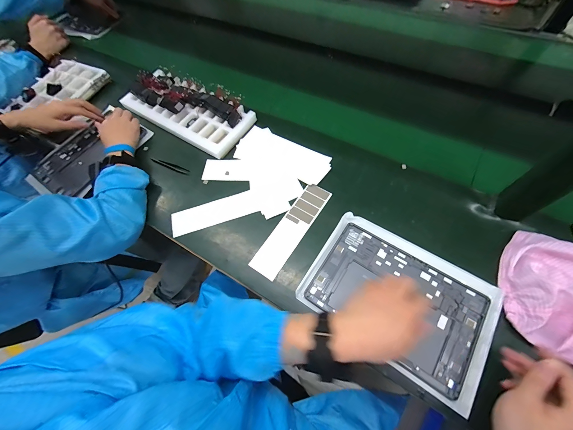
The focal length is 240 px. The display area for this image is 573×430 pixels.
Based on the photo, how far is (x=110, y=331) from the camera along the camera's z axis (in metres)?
0.25

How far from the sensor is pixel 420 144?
2.378 feet

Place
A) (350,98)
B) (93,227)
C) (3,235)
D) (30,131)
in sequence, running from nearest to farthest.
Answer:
(3,235), (93,227), (30,131), (350,98)

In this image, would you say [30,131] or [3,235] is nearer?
[3,235]

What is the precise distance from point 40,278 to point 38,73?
2.353 feet

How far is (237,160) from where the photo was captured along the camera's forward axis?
0.58m

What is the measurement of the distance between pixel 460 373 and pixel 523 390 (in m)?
0.08

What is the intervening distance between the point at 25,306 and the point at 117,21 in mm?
1031

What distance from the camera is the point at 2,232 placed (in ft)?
1.12

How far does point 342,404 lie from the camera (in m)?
0.46

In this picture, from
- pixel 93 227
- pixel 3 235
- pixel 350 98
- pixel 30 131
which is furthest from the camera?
pixel 350 98

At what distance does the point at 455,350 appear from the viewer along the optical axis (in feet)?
1.22

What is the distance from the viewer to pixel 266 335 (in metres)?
0.30

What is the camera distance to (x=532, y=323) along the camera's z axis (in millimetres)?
366

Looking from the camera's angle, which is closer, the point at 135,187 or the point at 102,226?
the point at 102,226

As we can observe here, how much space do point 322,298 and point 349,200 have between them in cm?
20.3

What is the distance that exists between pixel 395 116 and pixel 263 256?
2.243 ft

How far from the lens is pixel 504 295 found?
394 millimetres

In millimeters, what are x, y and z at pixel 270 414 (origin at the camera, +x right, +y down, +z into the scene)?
(-20, 248, 302)

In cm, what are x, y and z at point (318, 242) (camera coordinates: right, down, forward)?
(6.1, 5.3, 46.4)

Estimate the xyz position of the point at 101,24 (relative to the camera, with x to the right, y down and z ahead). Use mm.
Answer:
(-706, -727, 929)

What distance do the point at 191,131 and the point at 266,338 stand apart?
52.3 centimetres

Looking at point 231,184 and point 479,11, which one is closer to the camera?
point 231,184
